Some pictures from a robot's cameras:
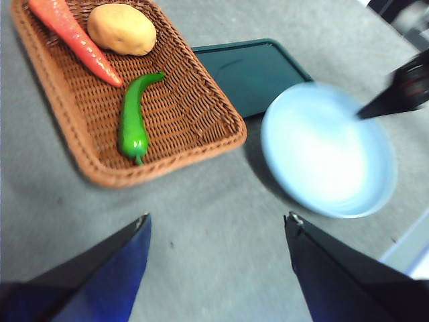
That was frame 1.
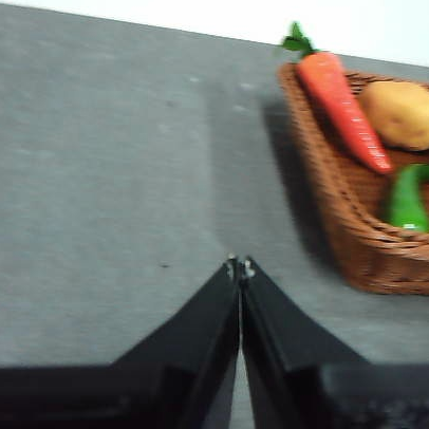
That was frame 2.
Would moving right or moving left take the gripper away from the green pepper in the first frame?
right
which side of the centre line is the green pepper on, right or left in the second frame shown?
right
